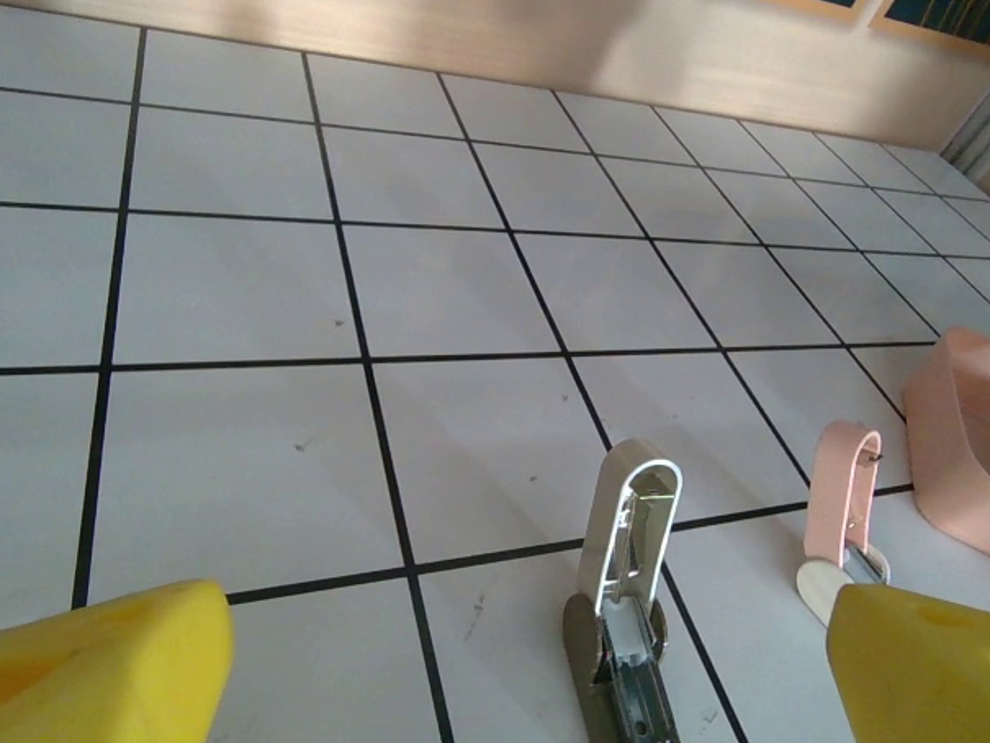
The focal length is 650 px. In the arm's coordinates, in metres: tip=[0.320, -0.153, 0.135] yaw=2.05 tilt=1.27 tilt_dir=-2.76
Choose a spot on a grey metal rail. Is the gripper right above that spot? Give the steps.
Grey metal rail: pixel (642, 709)
Going straight down, the gripper lands: below the picture
Gap right in the picture ≈ 0.071 m
Gap up in the picture ≈ 0.028 m
Picture right, in the arm's axes = (cos(yaw), sin(yaw)) = (cos(2.05), sin(2.05)) = (-0.461, 0.887)
Picture up, in the arm's axes = (-sin(yaw), cos(yaw)) = (-0.887, -0.461)
Move = gap right × picture right + gap up × picture up = 0.071 × (-0.461, 0.887) + 0.028 × (-0.887, -0.461) = (-0.058, 0.050) m
Goal = tip + move = (0.320, -0.153) + (-0.058, 0.050) = (0.262, -0.103) m
Distance to move = √((-0.058)² + 0.050²) = 0.077 m
Lined up (within 0.02 m)? 0.077 ≥ 0.02, so no
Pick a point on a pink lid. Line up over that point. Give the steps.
Pink lid: pixel (843, 498)
Going straight down, the gripper lands: below the picture
Gap right in the picture ≈ 0.147 m
Gap up in the picture ≈ 0.099 m
Picture right, in the arm's axes = (cos(yaw), sin(yaw)) = (cos(2.05), sin(2.05)) = (-0.461, 0.887)
Picture up, in the arm's axes = (-sin(yaw), cos(yaw)) = (-0.887, -0.461)
Move = gap right × picture right + gap up × picture up = 0.147 × (-0.461, 0.887) + 0.099 × (-0.887, -0.461) = (-0.156, 0.085) m
Goal = tip + move = (0.320, -0.153) + (-0.156, 0.085) = (0.164, -0.068) m
Distance to move = √((-0.156)² + 0.085²) = 0.178 m
Lined up to begin with (within 0.02 m)? 0.178 ≥ 0.02, so no
